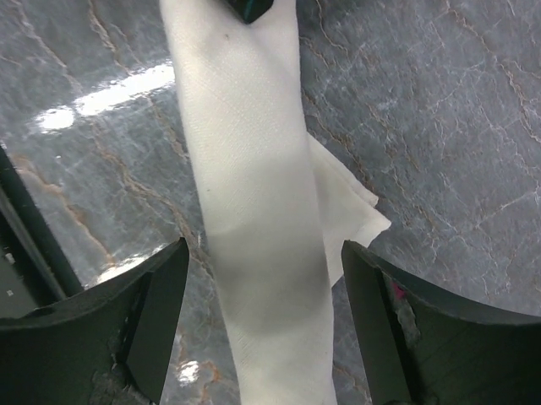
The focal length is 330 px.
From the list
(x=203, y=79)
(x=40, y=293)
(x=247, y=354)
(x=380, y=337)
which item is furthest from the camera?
(x=40, y=293)

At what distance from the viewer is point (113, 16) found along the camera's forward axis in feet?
0.478

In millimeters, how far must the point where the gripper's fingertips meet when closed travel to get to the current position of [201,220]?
39

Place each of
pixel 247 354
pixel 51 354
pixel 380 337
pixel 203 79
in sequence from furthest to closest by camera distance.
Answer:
pixel 247 354 > pixel 203 79 > pixel 380 337 > pixel 51 354

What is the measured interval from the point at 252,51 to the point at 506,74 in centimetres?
13.6

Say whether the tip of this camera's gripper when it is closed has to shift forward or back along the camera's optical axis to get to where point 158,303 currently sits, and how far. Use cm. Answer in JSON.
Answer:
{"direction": "back", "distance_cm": 3.9}

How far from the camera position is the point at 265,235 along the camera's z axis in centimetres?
13.6

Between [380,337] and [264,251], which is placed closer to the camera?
[380,337]

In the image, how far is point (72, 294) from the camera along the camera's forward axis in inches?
6.67

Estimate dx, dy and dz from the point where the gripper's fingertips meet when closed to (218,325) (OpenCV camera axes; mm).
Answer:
(-26, 46, 31)

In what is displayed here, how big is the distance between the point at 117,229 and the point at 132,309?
86mm

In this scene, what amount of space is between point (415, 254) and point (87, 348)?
6.56 inches

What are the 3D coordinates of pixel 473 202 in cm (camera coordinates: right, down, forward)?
(11.3, -0.1, 18.1)

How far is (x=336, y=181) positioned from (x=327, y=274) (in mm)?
48

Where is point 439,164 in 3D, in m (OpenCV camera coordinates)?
(0.090, -0.020, 0.175)

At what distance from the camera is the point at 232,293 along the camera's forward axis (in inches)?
5.56

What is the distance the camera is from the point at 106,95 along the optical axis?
0.498ft

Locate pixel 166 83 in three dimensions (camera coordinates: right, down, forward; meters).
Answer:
(-0.048, -0.056, 0.153)

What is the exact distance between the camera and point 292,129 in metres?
0.135

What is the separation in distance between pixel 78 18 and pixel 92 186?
7.5 cm

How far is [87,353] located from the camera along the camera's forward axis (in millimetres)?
67

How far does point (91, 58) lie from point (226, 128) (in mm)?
77

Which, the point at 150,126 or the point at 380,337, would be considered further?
the point at 150,126

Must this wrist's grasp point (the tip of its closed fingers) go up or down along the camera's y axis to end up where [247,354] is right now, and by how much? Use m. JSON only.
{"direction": "down", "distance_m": 0.047}

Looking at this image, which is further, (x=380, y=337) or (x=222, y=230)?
(x=222, y=230)

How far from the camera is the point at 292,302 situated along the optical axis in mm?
143

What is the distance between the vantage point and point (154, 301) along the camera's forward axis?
0.105m
